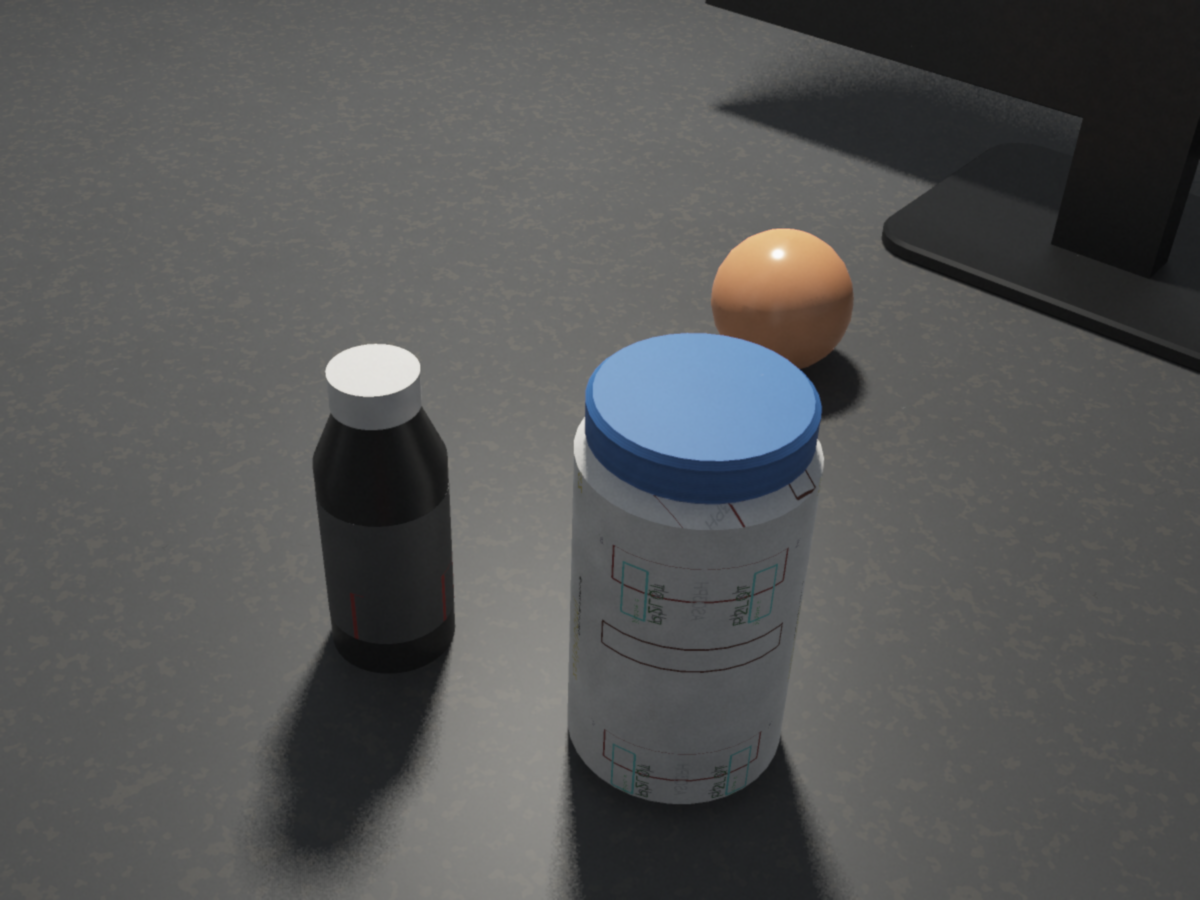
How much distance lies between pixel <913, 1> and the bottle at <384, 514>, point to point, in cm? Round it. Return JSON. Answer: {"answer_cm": 48}
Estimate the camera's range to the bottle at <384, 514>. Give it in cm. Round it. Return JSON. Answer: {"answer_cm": 45}
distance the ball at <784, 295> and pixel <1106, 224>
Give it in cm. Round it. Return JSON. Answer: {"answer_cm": 22}
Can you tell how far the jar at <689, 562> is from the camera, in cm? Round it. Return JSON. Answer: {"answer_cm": 38}
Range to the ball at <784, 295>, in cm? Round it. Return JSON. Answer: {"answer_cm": 62}
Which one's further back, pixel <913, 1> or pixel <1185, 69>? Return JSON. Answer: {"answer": "pixel <913, 1>"}
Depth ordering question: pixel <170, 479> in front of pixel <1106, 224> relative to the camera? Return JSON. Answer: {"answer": true}
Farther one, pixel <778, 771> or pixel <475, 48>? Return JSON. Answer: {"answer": "pixel <475, 48>"}
